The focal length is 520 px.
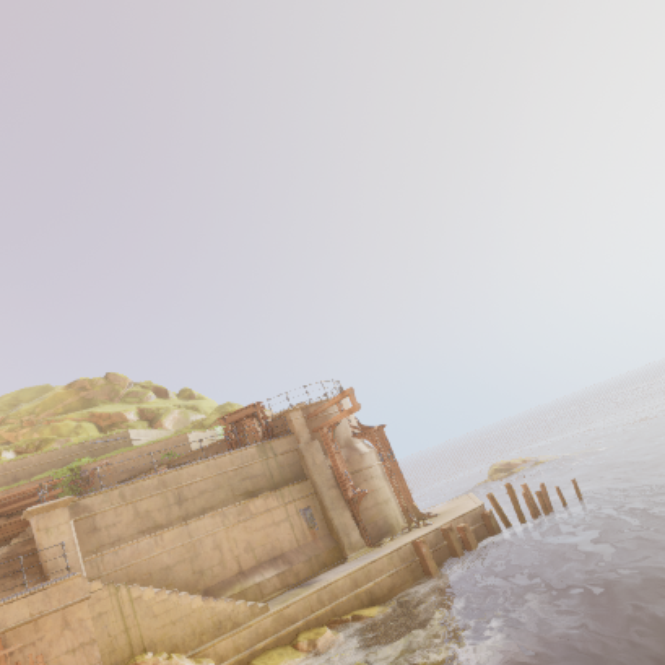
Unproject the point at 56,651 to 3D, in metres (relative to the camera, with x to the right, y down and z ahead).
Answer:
(-7.68, 8.90, 13.24)

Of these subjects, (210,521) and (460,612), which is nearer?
(460,612)

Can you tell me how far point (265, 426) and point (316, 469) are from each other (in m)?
3.28

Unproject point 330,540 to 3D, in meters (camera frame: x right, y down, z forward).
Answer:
(-0.18, 9.10, 22.06)

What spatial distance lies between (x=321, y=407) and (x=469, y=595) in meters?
9.53

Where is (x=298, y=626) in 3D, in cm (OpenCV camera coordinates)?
(-122, 1001, 1699)

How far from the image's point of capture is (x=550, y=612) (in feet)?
51.6

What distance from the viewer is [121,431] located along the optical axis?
92.6 ft

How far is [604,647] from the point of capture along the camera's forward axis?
12.5 metres

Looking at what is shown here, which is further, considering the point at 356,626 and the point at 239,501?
the point at 239,501

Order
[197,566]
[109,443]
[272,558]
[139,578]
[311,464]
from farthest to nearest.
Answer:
[109,443] → [311,464] → [272,558] → [197,566] → [139,578]

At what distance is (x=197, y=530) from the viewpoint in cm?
1937

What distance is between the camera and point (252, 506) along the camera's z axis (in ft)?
69.0

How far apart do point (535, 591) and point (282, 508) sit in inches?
386

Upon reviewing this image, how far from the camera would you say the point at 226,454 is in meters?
21.6

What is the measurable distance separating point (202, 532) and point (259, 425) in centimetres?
624

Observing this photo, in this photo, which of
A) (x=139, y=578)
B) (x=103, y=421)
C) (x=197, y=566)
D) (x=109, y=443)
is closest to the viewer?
(x=139, y=578)

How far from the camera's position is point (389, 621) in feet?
59.7

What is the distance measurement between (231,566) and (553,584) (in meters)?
11.4

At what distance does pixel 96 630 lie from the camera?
1403 cm

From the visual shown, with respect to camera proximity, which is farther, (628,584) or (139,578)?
(139,578)

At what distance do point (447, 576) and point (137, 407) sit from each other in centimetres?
2504

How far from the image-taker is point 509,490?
78.5ft
